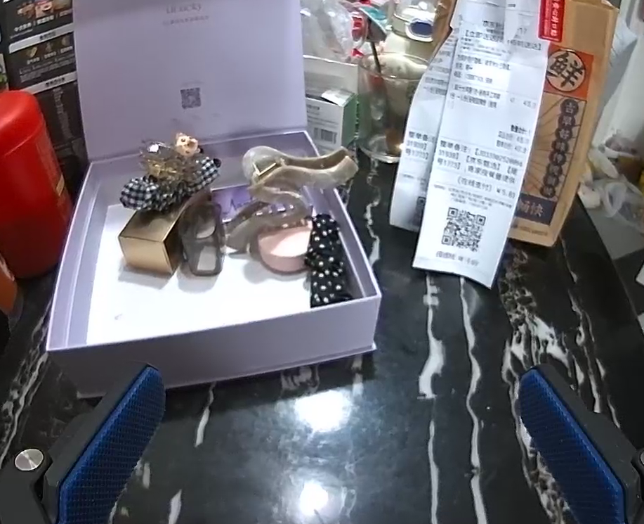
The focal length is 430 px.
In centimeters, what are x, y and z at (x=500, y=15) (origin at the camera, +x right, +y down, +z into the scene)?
(13.8, -19.2, 27.7)

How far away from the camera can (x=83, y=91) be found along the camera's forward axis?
34.4cm

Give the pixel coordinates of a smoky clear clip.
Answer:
[204, 243]

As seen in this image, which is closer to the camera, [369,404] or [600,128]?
[369,404]

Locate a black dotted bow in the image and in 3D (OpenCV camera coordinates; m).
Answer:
(326, 262), at (0.003, 0.000, 0.323)

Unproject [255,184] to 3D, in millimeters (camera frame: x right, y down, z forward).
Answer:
(-51, -58, 320)

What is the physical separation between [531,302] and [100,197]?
1.352 feet

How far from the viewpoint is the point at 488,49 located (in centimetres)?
29.7

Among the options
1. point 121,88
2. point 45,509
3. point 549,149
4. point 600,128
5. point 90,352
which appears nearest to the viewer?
point 45,509

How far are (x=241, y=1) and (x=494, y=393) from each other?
39.5cm

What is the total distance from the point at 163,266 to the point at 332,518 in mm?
229

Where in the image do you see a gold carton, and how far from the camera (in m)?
[151, 243], 0.323 m

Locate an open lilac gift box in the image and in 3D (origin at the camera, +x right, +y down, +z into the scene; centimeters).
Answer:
[210, 356], at (-7.1, 6.1, 26.6)

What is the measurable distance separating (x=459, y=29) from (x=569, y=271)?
0.24m

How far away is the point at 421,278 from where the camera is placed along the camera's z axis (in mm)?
357

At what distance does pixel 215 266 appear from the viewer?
1.130ft

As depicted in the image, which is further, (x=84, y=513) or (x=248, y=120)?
(x=248, y=120)

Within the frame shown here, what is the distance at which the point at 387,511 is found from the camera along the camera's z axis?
22.5 centimetres

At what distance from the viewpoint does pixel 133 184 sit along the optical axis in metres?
0.32

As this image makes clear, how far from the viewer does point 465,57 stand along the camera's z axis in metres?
0.31

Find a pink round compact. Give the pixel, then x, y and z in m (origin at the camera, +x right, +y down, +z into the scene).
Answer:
(280, 250), at (-0.033, -0.009, 0.342)

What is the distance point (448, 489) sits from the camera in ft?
0.77
